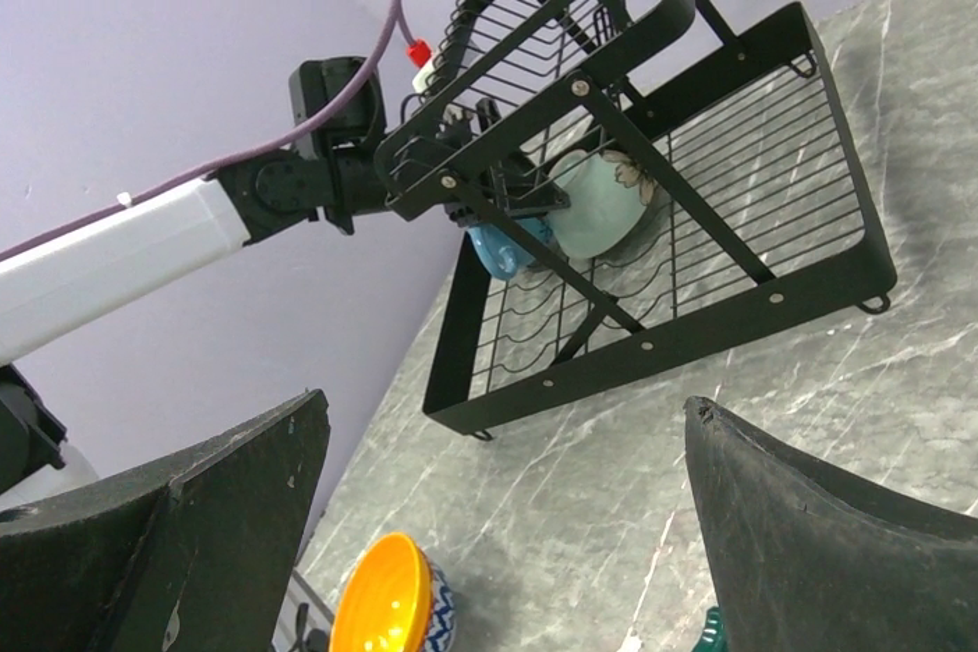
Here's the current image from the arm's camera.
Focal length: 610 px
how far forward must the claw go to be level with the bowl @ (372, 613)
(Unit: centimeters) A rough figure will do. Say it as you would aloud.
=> Six centimetres.
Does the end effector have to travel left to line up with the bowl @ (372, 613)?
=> Yes.
